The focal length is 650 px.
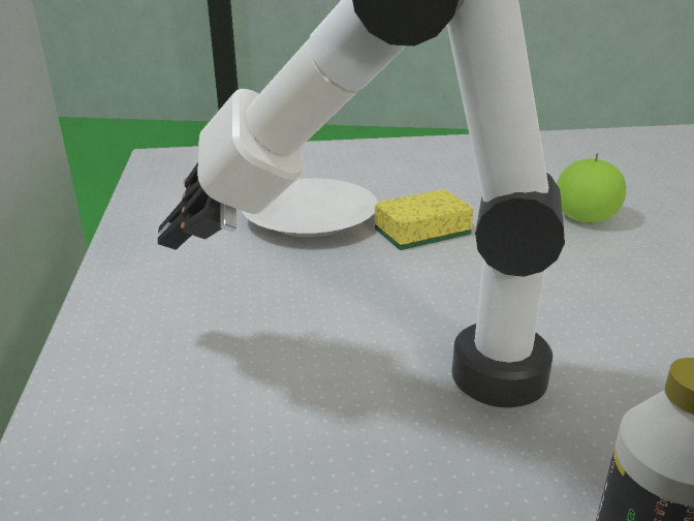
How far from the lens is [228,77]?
2.84 metres

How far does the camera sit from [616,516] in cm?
35.4

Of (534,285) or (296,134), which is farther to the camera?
(534,285)

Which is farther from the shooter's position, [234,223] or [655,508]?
[234,223]

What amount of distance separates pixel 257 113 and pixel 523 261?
0.21m

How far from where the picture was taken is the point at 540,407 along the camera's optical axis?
50.9 centimetres

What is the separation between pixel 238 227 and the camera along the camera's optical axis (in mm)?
799

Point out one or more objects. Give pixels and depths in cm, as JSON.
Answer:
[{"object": "bottle", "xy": [677, 451], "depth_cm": 31.8}, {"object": "plate", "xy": [316, 208], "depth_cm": 84.0}, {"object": "sponge", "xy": [422, 218], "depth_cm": 73.8}]

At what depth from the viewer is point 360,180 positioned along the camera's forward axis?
0.94 m

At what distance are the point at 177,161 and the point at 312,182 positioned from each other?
0.25 m

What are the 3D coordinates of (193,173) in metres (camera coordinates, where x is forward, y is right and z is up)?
(0.524, -0.122, 0.070)

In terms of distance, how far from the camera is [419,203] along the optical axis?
2.539 feet

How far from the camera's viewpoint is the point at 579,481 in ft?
1.46

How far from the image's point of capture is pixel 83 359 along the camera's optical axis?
0.57m

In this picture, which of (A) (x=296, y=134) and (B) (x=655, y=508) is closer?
(B) (x=655, y=508)

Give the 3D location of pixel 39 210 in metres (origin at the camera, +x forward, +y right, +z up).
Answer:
(0.917, -0.427, 0.070)

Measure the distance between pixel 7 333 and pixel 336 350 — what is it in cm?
43.9

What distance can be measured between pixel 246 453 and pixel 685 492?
0.936ft
